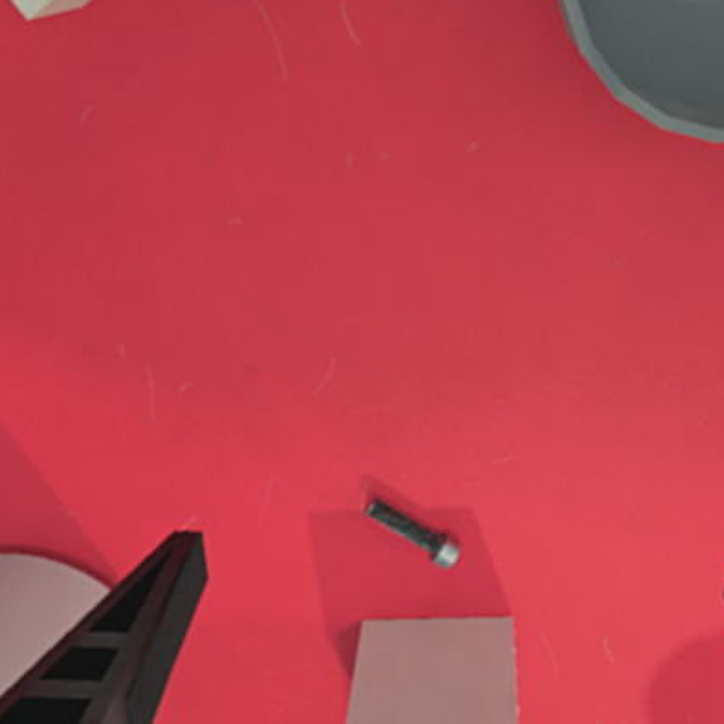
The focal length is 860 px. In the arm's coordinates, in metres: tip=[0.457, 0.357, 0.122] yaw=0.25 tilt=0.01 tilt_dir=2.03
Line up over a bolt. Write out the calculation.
Bolt: at (416, 534)
Spot straight below the gripper: (471, 318)
Gap right in the image ≈ -0.014 m
Gap up in the image ≈ -0.068 m
Image right, in the arm's axes = (cos(yaw), sin(yaw)) = (cos(0.25), sin(0.25)) = (0.969, 0.247)
Image up, in the arm's axes = (-sin(yaw), cos(yaw)) = (-0.247, 0.969)
Move = gap right × image right + gap up × image up = -0.014 × (0.969, 0.247) + (-0.068) × (-0.247, 0.969) = (0.003, -0.069) m
Goal = tip + move = (0.457, 0.357) + (0.003, -0.069) = (0.460, 0.288) m
Length of the move = √(0.003² + (-0.069)²) = 0.069 m
Lined up before the move (within 0.02 m)? 0.069 ≥ 0.02, so no
